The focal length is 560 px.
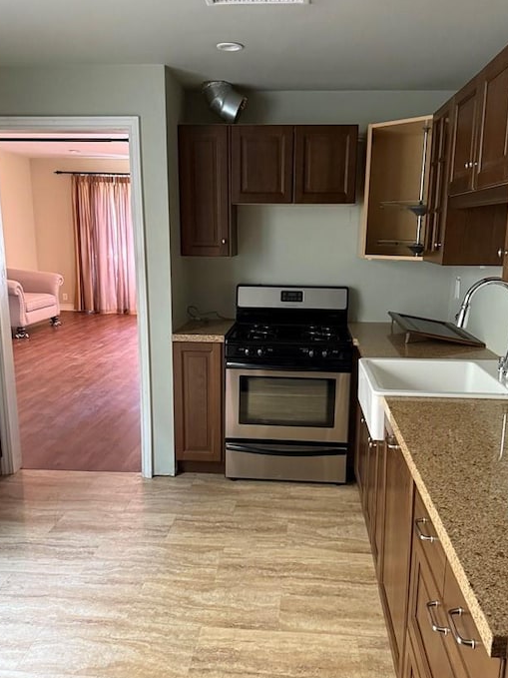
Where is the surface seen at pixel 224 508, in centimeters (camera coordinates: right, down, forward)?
(-17, 97, 316)

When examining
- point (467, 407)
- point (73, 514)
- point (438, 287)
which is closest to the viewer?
point (467, 407)

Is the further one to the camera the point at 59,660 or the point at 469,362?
the point at 469,362

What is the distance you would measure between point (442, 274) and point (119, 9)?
99.0 inches

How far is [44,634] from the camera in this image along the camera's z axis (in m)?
2.17

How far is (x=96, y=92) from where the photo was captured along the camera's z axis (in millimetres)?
3179

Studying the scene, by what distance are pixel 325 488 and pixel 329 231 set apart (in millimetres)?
1719

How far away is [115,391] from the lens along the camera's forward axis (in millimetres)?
5321

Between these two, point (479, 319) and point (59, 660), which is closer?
point (59, 660)

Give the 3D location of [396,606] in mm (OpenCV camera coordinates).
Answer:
(496, 930, 1888)

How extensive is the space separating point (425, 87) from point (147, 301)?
216cm

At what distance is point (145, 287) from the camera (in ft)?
11.0

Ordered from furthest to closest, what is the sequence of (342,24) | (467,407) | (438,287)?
(438,287), (342,24), (467,407)

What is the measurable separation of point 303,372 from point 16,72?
7.68 feet

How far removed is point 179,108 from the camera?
3.48 metres

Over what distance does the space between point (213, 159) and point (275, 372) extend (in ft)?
4.47

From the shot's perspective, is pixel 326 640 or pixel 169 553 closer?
pixel 326 640

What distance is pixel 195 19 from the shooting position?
2392mm

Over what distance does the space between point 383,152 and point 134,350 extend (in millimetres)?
4425

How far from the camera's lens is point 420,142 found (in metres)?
3.44

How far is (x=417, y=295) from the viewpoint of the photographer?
12.6 feet

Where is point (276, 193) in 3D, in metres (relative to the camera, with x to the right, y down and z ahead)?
(0.14, -0.90, 3.48)

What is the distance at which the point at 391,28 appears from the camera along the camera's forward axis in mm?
2444
